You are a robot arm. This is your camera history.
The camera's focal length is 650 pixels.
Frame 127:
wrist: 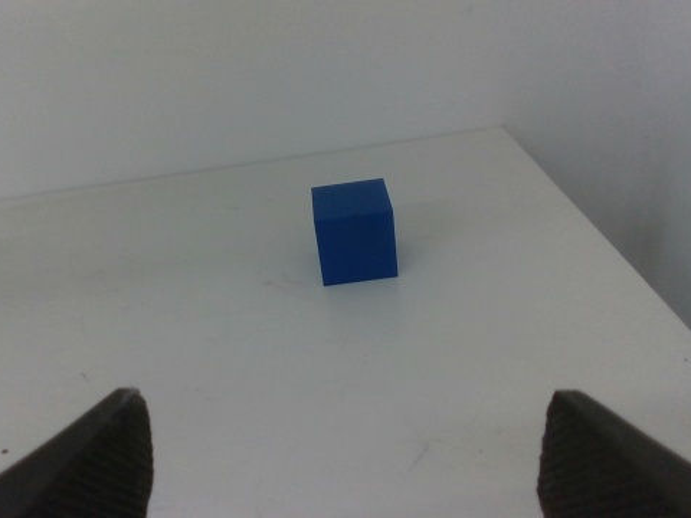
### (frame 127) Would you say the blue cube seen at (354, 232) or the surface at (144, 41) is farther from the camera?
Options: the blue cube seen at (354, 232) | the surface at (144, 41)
the surface at (144, 41)

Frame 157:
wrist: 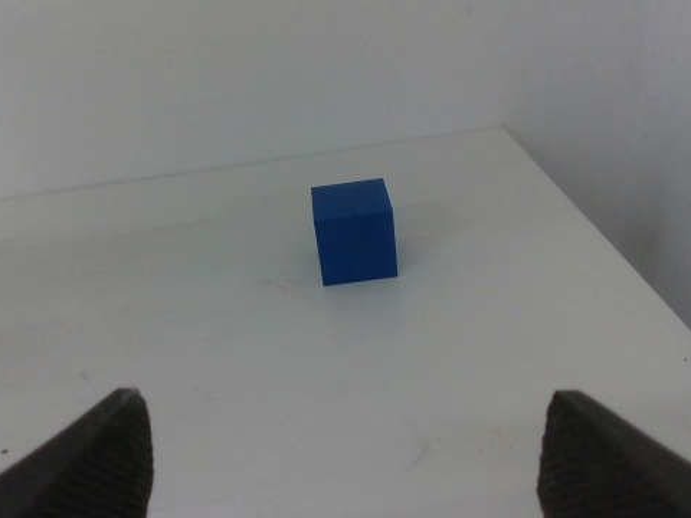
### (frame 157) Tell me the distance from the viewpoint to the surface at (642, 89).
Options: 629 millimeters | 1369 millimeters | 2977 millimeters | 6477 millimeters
629 millimeters

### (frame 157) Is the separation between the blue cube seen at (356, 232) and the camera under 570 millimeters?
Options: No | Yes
Yes

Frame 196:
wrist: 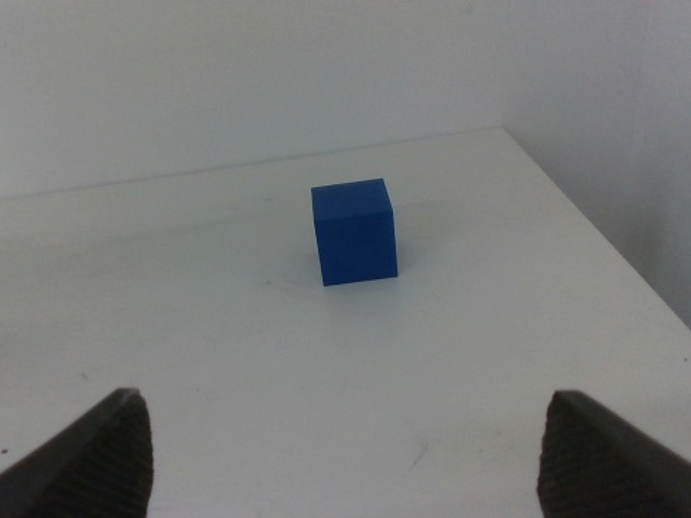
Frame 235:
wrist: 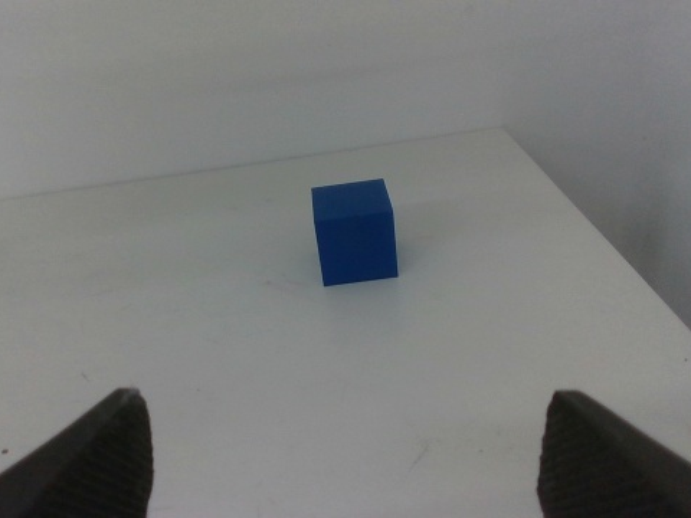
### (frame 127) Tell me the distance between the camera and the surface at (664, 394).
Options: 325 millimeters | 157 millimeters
325 millimeters

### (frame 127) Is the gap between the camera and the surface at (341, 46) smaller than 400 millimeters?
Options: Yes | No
No

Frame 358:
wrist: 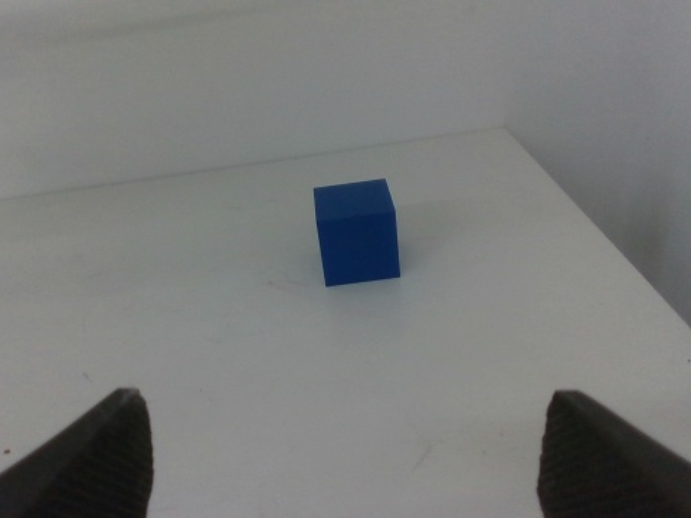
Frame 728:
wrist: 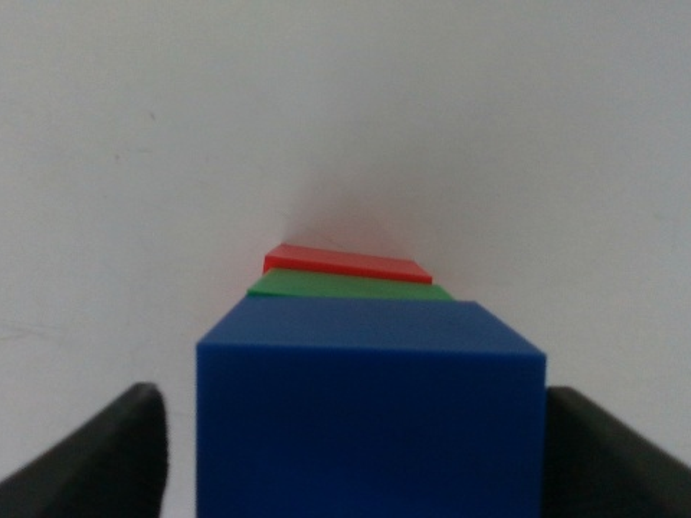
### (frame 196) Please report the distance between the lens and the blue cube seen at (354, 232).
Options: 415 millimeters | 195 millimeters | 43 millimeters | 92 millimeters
415 millimeters

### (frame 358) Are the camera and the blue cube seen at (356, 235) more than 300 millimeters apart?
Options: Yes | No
Yes

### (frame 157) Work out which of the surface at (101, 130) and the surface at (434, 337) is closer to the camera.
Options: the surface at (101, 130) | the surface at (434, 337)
the surface at (434, 337)

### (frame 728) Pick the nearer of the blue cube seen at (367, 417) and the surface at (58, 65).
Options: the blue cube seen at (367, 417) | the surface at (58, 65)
the blue cube seen at (367, 417)

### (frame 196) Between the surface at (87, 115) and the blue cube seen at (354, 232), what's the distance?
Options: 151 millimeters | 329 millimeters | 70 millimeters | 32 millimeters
329 millimeters

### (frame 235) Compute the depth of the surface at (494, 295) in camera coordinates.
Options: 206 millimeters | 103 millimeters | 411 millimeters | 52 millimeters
411 millimeters

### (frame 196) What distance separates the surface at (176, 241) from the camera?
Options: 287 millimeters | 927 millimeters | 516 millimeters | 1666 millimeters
516 millimeters

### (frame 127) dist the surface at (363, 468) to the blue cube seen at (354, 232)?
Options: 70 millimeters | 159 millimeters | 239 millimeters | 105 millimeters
159 millimeters

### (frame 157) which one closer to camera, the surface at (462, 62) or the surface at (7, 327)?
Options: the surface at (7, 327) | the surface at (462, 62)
the surface at (7, 327)

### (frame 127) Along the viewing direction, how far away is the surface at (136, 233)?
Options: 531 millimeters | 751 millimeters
531 millimeters

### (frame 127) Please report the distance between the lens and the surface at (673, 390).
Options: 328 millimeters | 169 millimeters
328 millimeters

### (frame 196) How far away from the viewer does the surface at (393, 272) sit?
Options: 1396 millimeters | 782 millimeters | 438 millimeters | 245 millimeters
438 millimeters

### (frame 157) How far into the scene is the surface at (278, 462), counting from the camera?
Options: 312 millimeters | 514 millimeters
312 millimeters

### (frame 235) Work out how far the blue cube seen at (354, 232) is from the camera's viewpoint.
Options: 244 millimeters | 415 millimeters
415 millimeters

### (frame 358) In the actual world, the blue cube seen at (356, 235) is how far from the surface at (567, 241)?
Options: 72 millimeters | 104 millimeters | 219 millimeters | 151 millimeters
151 millimeters

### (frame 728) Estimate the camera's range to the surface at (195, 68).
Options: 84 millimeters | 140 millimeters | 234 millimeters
234 millimeters

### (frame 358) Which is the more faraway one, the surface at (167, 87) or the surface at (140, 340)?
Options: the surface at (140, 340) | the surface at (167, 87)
the surface at (167, 87)

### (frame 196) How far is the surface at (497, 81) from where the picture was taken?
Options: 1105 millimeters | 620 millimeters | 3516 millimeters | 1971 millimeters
620 millimeters

